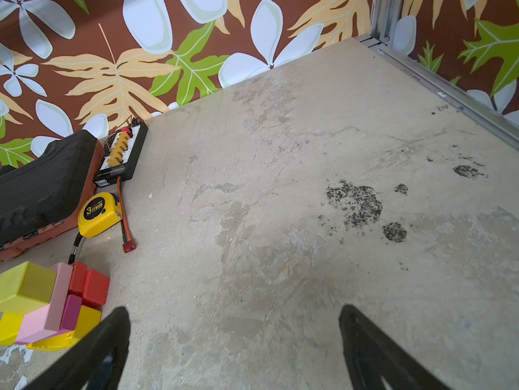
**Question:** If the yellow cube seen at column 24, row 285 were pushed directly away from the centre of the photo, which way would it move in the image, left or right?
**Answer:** Left

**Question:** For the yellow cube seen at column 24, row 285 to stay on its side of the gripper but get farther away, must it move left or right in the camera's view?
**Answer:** Left

